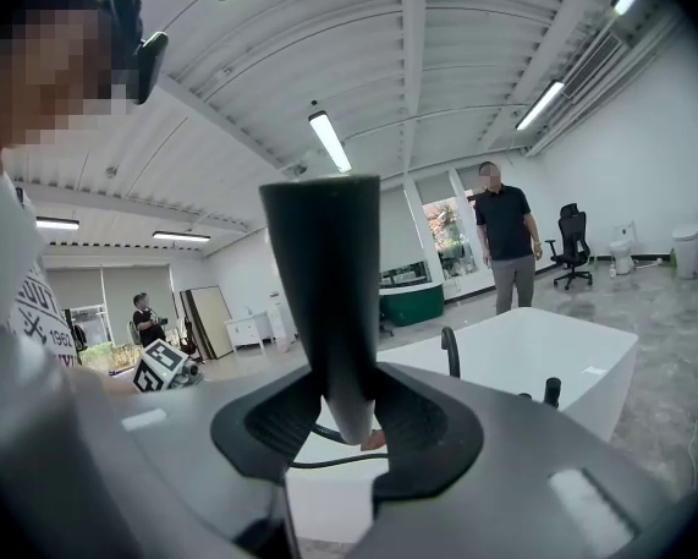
Q: Along the viewing direction, how far away is point (231, 192)? (Unit: cm) Format: JSON
A: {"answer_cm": 253}
Q: Depth to point (349, 108), please. (Unit: cm) Format: JSON
A: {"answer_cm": 161}
Q: In three-dimensional space, how far apart are point (268, 159) and point (347, 125)? (Unit: cm) Format: JSON
A: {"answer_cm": 109}
Q: Range to point (268, 159)? (Unit: cm) Format: JSON
A: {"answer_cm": 195}
Q: Find the distance between point (347, 125) and the camera. (Unit: cm) Format: JSON
A: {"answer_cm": 189}
Q: Can you tell how far point (493, 223) is from the camera? (Unit: cm) Format: JSON
A: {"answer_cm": 131}
Q: Need depth of point (456, 170) from the camera. (Unit: cm) Format: JSON
A: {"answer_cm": 309}
